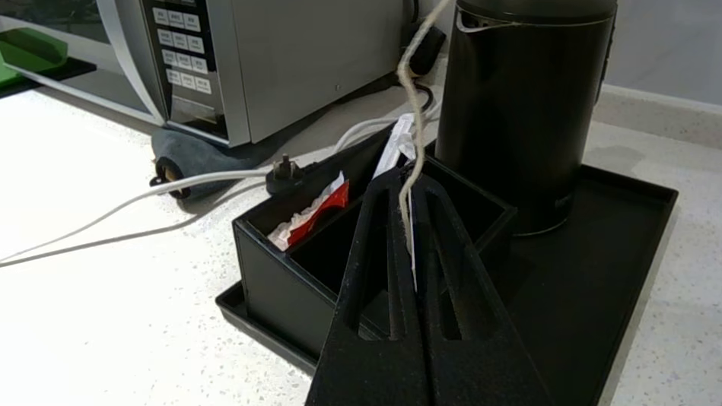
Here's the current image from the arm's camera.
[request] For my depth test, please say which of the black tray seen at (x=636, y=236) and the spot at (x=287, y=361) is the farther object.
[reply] The black tray seen at (x=636, y=236)
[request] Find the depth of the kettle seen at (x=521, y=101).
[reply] Approximately 0.365 m
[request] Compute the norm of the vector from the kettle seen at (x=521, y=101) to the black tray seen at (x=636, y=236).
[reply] Approximately 0.164 m
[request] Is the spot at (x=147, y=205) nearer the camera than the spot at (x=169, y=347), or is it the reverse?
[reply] The spot at (x=169, y=347)
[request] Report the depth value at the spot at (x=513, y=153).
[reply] Approximately 0.388 m
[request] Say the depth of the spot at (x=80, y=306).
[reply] Approximately 0.360 m
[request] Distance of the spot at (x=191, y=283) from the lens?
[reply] Approximately 0.383 m
